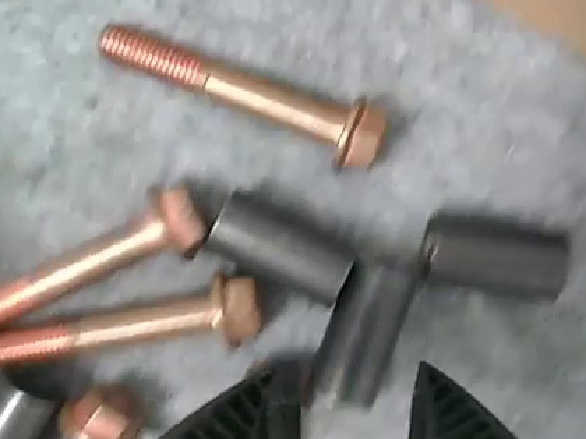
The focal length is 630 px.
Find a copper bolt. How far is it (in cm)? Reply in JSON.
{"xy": [353, 128], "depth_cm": 15.1}
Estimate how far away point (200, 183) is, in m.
0.166
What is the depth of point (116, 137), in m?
0.165
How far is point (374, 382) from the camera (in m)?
0.157
